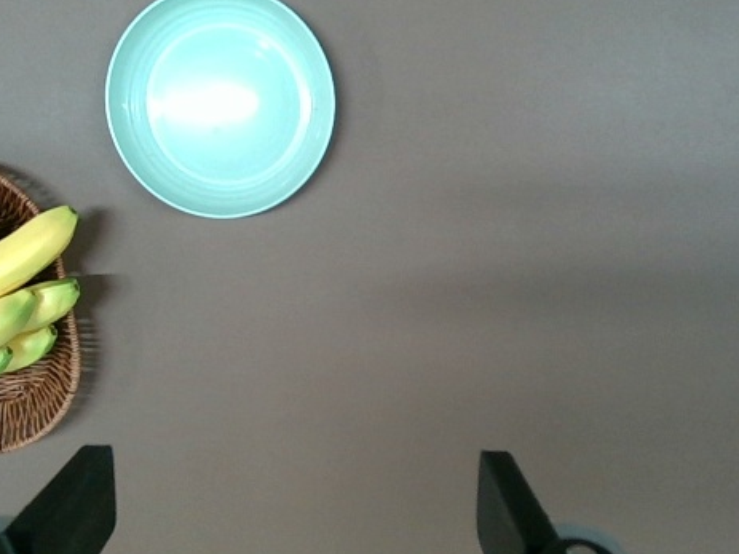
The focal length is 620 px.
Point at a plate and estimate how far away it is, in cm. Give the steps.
Location: (221, 93)
Edge pixels: (106, 100), (334, 100)
Span in pixels = 334 - 106 = 228 px
True span ≈ 19.8 cm
Distance from the camera = focal length × true span / span in pixels = 620 × 19.8 / 228 = 53.8 cm
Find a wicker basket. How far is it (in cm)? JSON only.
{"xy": [7, 412], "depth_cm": 60.0}
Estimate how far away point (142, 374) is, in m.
0.60
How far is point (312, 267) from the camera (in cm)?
58.1
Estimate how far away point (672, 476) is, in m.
0.62
